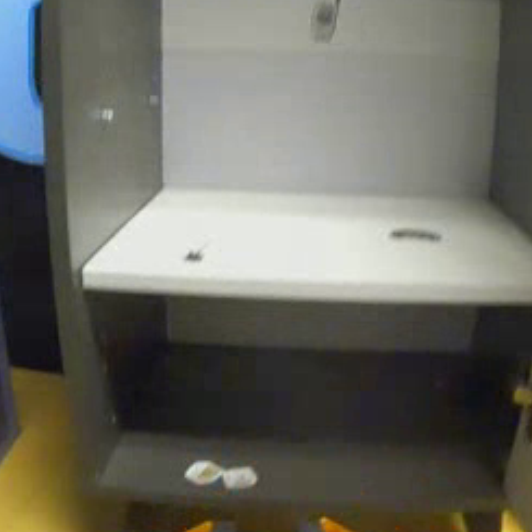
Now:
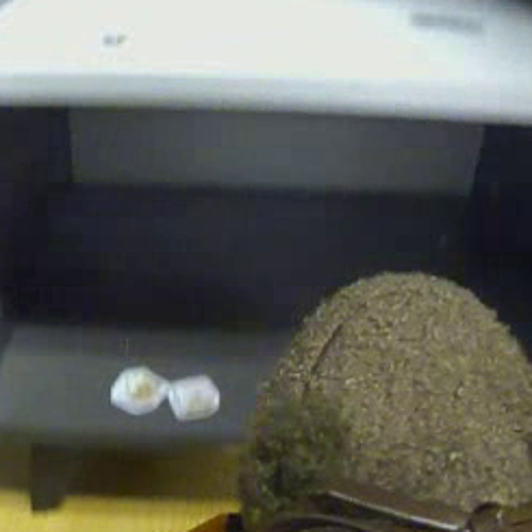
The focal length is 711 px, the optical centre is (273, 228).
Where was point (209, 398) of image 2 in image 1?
[250, 478]
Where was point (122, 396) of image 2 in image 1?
[192, 475]
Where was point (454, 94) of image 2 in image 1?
[390, 286]
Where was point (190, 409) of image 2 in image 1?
[236, 484]
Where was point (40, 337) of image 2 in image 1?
[140, 438]
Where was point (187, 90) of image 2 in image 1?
[231, 286]
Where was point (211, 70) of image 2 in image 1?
[245, 275]
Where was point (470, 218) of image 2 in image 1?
[465, 366]
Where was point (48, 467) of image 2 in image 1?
out of view
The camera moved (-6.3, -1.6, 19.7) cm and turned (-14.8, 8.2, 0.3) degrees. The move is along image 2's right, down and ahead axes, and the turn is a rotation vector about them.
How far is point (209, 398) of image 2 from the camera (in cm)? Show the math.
Same point in image 1: (250, 478)
Lens distortion: too large to triangulate
Depth ≈ 35.8 cm
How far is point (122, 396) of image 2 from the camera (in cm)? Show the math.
Same point in image 1: (192, 475)
Lens distortion: too large to triangulate
Depth ≈ 35.3 cm
